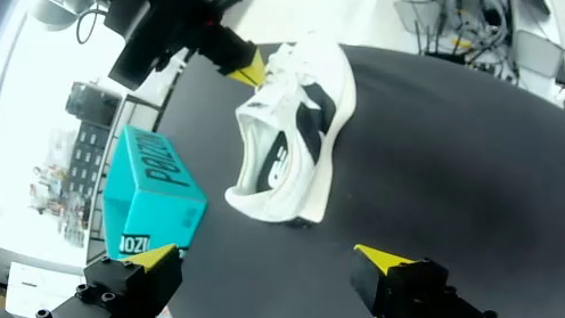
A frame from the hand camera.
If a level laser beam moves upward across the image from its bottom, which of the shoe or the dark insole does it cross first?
the dark insole
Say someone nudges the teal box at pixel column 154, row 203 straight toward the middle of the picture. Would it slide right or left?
right
